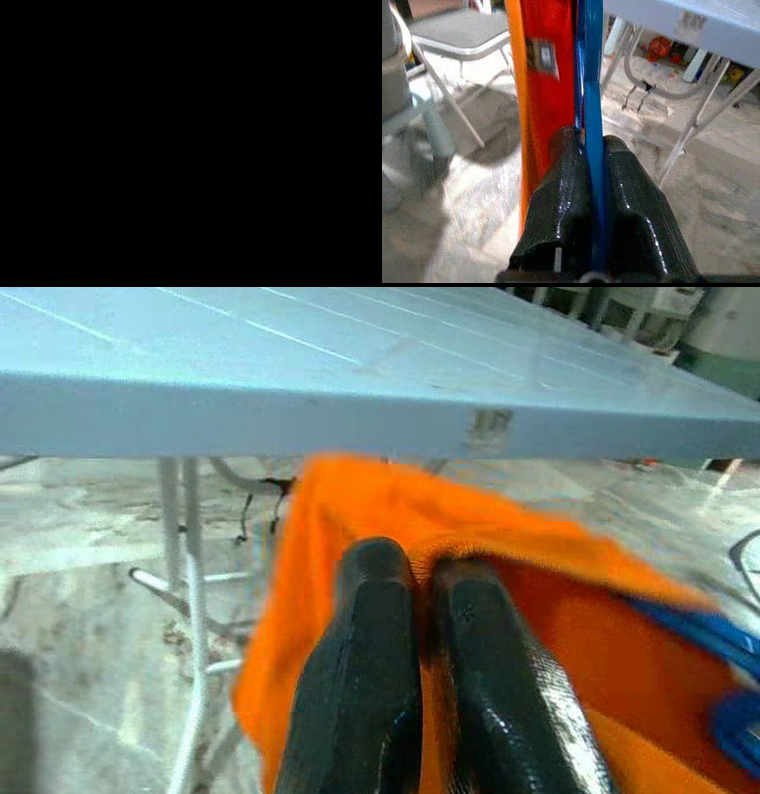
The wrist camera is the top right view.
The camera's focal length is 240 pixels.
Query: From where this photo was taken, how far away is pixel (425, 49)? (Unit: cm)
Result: That's 81.9 cm.
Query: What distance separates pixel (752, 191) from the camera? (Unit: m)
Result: Its depth is about 1.122 m.
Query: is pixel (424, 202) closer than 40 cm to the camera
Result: no
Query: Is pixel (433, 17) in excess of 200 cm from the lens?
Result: no
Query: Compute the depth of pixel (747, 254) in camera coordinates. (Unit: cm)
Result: It's roughly 88.7 cm from the lens.
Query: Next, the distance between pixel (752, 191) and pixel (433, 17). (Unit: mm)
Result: Best guess: 1582 mm.
